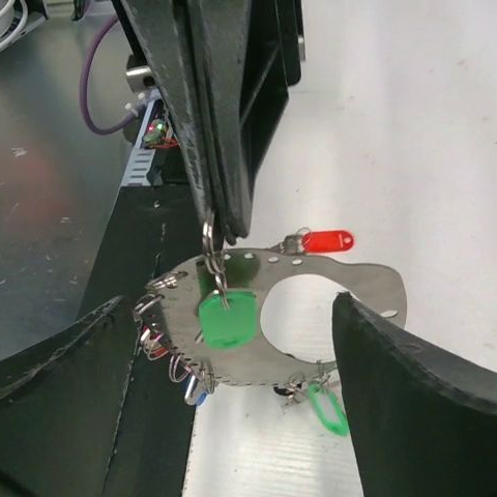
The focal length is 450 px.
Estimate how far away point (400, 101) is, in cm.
50.7
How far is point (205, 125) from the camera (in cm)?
14.3
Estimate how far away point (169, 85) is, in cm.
14.1
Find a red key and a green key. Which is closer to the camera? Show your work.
Red key: at (321, 242), depth: about 41.7 cm
Green key: at (227, 323), depth: about 16.9 cm
Compare the depths: 16.9 < 41.7
Answer: green key
